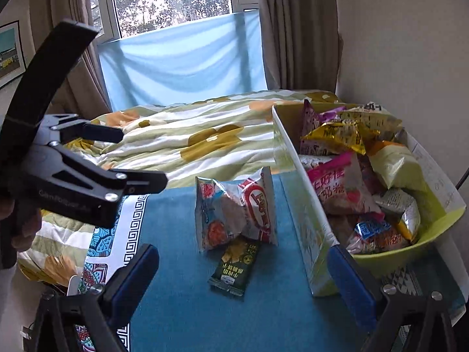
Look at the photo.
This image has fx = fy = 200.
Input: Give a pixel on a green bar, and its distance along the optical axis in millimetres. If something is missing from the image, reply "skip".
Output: column 233, row 269, 270 mm
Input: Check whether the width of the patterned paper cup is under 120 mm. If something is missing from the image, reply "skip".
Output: skip
